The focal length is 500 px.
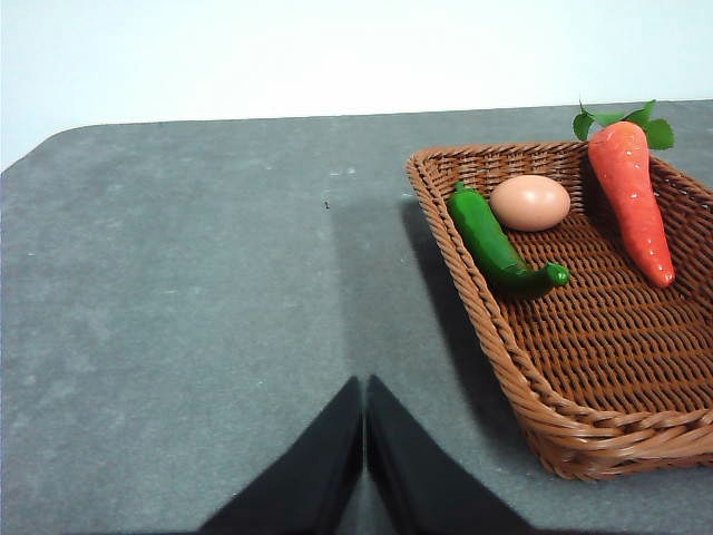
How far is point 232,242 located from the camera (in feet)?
1.368

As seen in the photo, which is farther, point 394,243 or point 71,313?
point 394,243

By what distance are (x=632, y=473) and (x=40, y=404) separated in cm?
30.2

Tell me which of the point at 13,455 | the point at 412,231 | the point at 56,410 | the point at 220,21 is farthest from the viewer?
the point at 220,21

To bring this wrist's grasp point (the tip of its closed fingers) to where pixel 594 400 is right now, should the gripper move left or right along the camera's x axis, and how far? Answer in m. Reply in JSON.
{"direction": "right", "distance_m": 0.115}

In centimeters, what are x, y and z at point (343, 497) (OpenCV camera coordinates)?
(-0.4, 4.1, 9.1)

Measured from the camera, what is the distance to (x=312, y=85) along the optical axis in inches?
27.10

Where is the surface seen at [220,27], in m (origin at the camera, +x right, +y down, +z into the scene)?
(-0.182, -0.302, 0.638)

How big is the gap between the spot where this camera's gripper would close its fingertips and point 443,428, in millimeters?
149

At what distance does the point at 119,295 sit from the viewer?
0.356 metres

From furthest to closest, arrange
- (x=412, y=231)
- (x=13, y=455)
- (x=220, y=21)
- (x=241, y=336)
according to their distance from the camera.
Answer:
(x=220, y=21) > (x=412, y=231) > (x=241, y=336) > (x=13, y=455)

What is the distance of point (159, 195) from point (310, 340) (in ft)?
0.884

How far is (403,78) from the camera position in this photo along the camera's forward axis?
0.699 m

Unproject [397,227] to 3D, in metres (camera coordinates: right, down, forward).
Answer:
(0.028, -0.035, 0.436)

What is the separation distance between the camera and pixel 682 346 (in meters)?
0.289

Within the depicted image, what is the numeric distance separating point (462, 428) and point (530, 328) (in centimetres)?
8.2

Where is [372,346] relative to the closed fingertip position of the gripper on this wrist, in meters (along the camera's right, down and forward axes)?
(0.004, 0.018, 0.187)

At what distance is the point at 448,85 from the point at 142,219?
0.460 metres

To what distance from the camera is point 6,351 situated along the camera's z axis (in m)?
0.309

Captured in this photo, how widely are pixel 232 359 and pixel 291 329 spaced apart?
0.042 metres

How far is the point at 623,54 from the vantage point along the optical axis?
0.719 meters

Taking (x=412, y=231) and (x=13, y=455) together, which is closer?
(x=13, y=455)

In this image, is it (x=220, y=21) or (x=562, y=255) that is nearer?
(x=562, y=255)

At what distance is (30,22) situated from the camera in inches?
24.00

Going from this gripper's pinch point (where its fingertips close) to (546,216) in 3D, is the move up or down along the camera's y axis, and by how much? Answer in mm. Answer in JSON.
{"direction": "up", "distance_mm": 68}

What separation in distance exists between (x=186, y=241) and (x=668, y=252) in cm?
35.8

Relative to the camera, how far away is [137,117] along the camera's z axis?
2.244 ft
